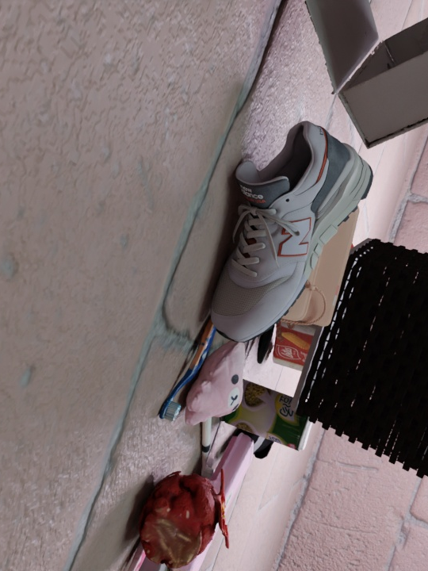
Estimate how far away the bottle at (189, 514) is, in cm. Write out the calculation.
Edge pixels: (177, 471), (177, 568)
True size ≈ 10.3 cm
Size in the image = 568 − 471 = 97 px
Focal length ≈ 730 px
Distance from the camera = focal length × true size ÷ size in the image = 730 × 10.3 ÷ 97 = 77.5 cm
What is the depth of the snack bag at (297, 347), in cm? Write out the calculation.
Edge pixels: (297, 324), (285, 366)
True size ≈ 6.7 cm
Size in the image = √((297 − 285)² + (366 − 324)²) = 44 px
Distance from the camera = focal length × true size ÷ size in the image = 730 × 6.7 ÷ 44 = 111.2 cm
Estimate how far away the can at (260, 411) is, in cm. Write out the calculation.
Edge pixels: (222, 417), (304, 447)
True size ≈ 12.0 cm
Size in the image = √((304 − 222)² + (447 − 417)²) = 87 px
Distance from the camera = focal length × true size ÷ size in the image = 730 × 12.0 ÷ 87 = 100.7 cm
